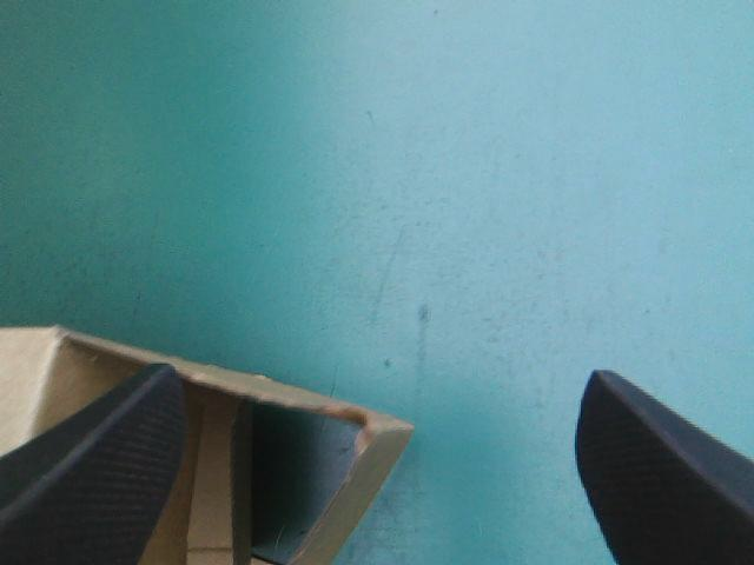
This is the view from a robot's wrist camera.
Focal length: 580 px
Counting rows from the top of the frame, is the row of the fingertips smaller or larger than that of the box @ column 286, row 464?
Smaller.

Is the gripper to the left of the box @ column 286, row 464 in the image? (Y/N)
N

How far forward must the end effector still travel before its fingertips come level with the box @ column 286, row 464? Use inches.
7.2 in forward.

